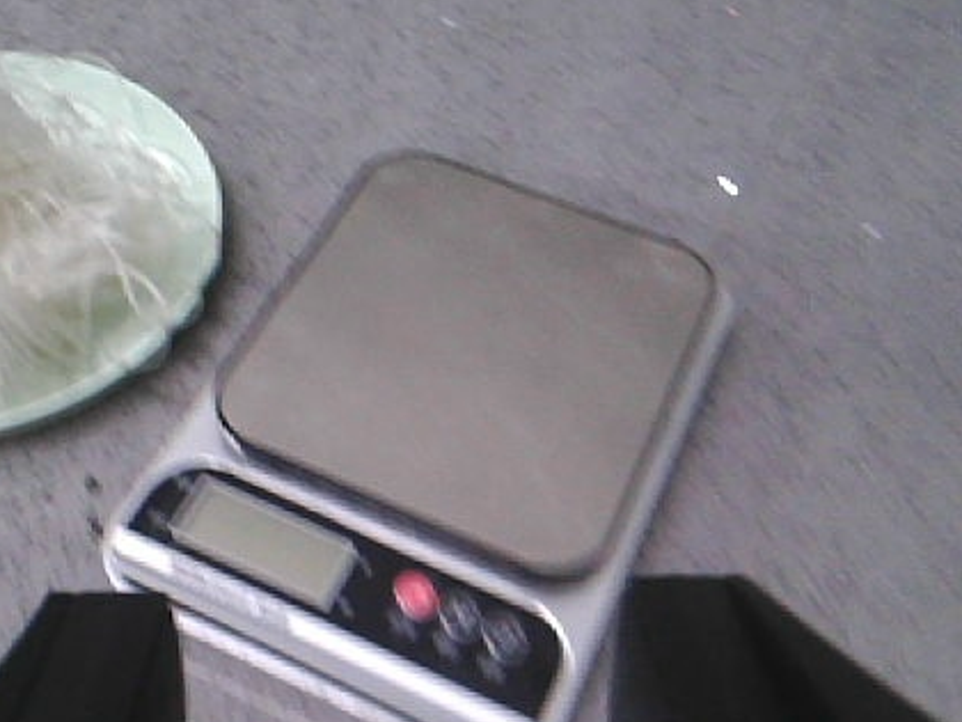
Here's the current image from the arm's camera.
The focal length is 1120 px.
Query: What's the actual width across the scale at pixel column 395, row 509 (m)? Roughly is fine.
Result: Approximately 0.14 m
